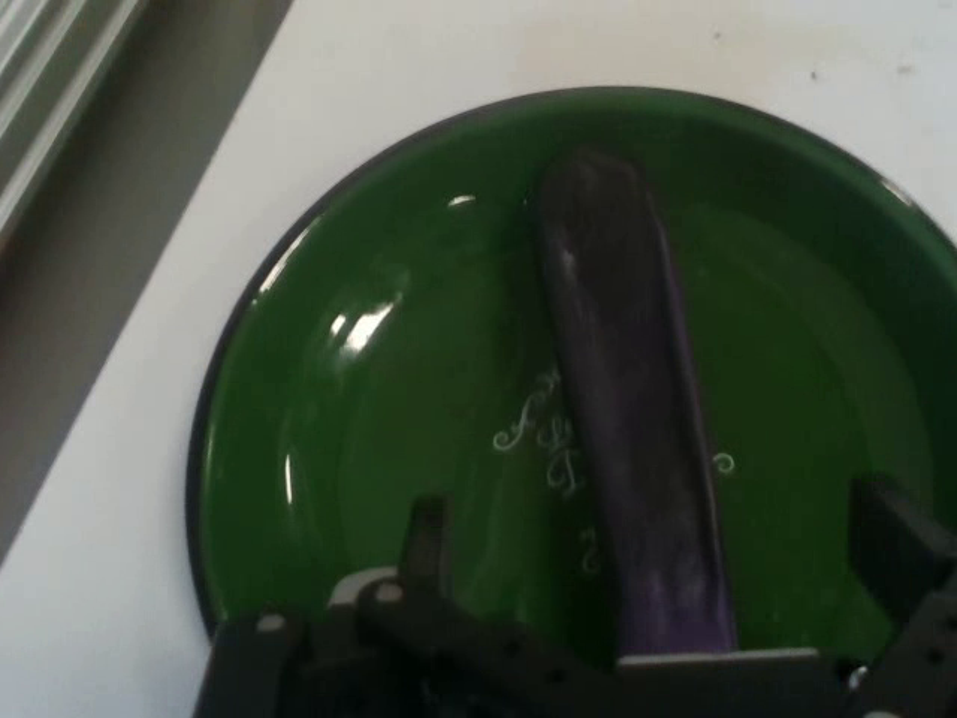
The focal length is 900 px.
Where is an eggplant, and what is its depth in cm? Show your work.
Position in the image: (634, 448)
Endpoints: (571, 419), (697, 394)
Size in the image = √((697 - 571)² + (419 - 394)²) = 128 px
Physical size ≈ 3.5 cm
Depth = focal length · physical size / size in the image = 900 · 3.5 / 128 = 24.6 cm
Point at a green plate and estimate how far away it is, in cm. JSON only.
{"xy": [346, 359], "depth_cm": 27.8}
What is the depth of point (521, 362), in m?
0.277
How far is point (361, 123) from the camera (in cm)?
32.1
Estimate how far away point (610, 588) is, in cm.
23.4
